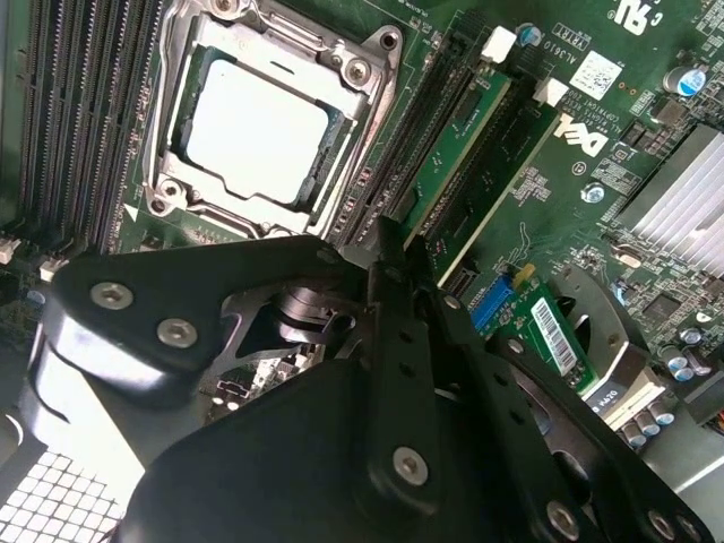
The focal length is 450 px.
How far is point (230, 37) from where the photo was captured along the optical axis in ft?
0.470

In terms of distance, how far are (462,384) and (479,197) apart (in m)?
0.074

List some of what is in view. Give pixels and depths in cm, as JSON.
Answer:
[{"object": "silver processor chip", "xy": [258, 127], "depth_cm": 15.6}]

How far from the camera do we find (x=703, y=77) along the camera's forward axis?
0.140m

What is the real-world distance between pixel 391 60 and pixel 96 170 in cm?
12.3

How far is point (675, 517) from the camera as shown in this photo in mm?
82

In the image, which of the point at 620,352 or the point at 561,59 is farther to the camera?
the point at 561,59

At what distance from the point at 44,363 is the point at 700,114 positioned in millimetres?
199

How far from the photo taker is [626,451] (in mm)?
96

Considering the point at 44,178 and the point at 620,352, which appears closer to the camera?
the point at 620,352

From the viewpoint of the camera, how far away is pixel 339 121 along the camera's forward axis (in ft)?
0.512

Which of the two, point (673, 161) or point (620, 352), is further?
point (673, 161)

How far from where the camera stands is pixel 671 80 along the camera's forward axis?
145 mm

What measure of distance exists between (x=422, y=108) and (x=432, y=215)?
4.0cm

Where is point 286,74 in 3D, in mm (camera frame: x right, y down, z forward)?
(-24, -64, 148)

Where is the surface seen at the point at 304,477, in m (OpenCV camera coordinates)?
(-0.008, 0.030, 0.064)

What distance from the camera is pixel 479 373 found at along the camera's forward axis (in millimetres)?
94

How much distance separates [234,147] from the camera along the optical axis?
0.527 ft
